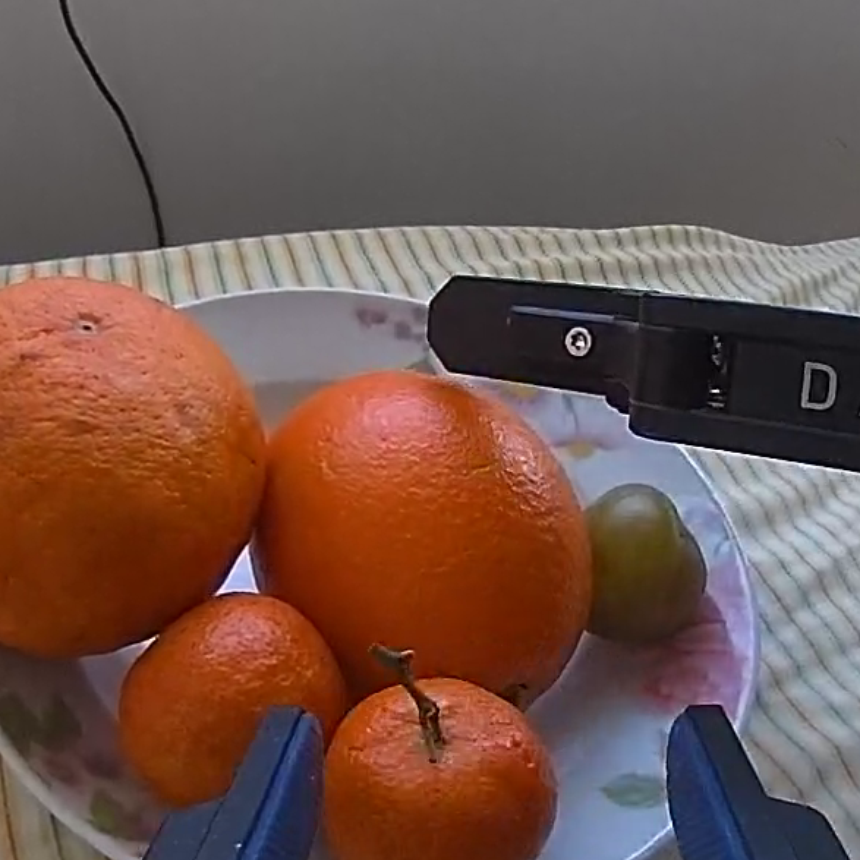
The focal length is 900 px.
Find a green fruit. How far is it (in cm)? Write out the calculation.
Location: (642, 547)
Endpoints: (643, 485), (648, 643)
Size in pixels = √((648 - 643)² + (643 - 485)²) = 158 px
Physical size ≈ 3.4 cm
Distance from the camera = focal length · physical size / size in pixels = 900 · 3.4 / 158 = 19.4 cm
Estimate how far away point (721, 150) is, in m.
0.587
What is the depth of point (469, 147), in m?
0.515
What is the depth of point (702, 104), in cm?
55.3
